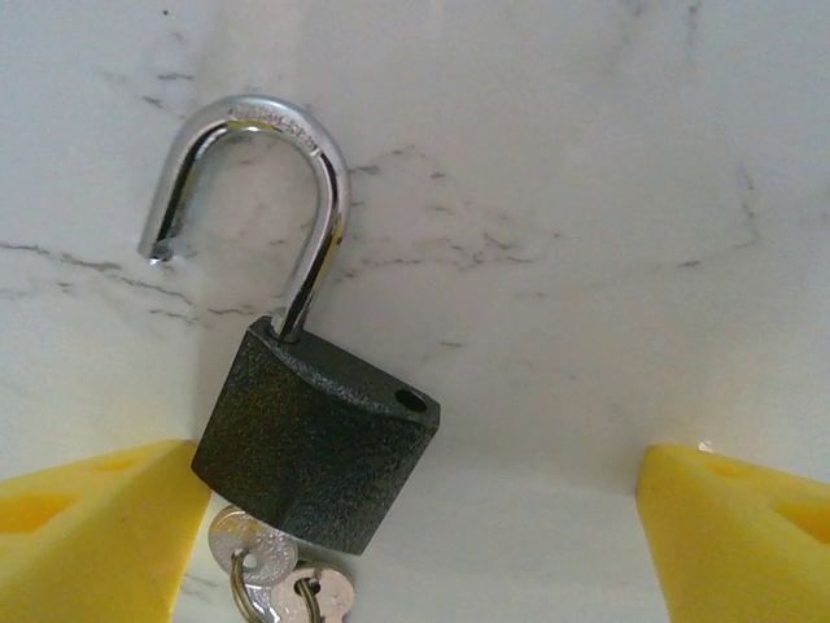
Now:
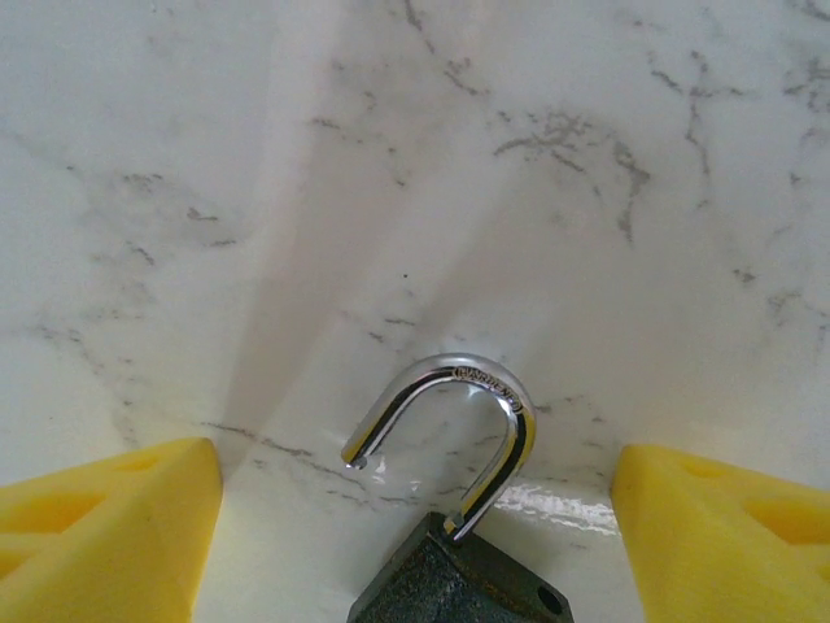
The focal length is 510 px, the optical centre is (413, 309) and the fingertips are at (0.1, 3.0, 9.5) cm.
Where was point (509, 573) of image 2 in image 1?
[356, 372]
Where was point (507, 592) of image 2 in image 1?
[349, 387]
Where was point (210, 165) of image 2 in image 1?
out of view
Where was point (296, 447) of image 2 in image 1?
[100, 260]
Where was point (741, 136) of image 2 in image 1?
out of view
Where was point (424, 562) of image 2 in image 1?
[249, 362]
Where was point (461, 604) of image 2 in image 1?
[293, 402]
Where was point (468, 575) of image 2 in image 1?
[295, 368]
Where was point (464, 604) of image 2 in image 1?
[297, 402]
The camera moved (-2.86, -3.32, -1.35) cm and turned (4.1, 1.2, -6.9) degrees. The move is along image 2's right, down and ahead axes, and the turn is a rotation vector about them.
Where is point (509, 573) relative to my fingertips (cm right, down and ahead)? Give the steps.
In image 1: (356, 372)
Lens distortion: small
Without the rotation = (356, 372) rotated by (-4.1, -1.2, 6.9) degrees = (335, 401)
Shift in x = 335 - 509 = -174 px
Pixels from centre = 335 - 413 = -78 px
Depth = (focal length · move right - pixels from centre · move ahead) / shift = (510 · (-2.86) - (-78) · (-1.35)) / (-174) = (-1458.6 - 105.3) / (-174) = -1563.9 / (-174) = 9.0 cm
Right of the camera = (x - centre x) · depth / focal length = (509 - 413) · 9.0 / 510 = 1.7 cm
Down from the camera = (y - centre y) · depth / focal length = (573 - 309) · 9.0 / 510 = 4.7 cm
Offset = (right, down, depth) - fingertips = (1.7, 4.7, 9.0) - (0.1, 3.0, 9.5) = (1.6, 1.7, -0.5) cm
Between the fingers? maybe
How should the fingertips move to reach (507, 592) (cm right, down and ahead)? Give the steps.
In image 1: (349, 387)
Lens distortion: small
Without the rotation = (349, 387) rotated by (-4.1, -1.2, 6.9) degrees = (326, 416)
Shift in x = 326 - 507 = -181 px
Pixels from centre = 326 - 413 = -87 px
Depth = (focal length · move right - pixels from centre · move ahead) / shift = (510 · (-2.86) - (-87) · (-1.35)) / (-181) = (-1458.6 - 117.45) / (-181) = -1576.05 / (-181) = 8.7 cm
Right of the camera = (x - centre x) · depth / focal length = (507 - 413) · 8.7 / 510 = 1.6 cm
Down from the camera = (y - centre y) · depth / focal length = (592 - 309) · 8.7 / 510 = 4.8 cm
Offset = (right, down, depth) - fingertips = (1.6, 4.8, 8.7) - (0.1, 3.0, 9.5) = (1.5, 1.8, -0.8) cm
Between the fingers? maybe
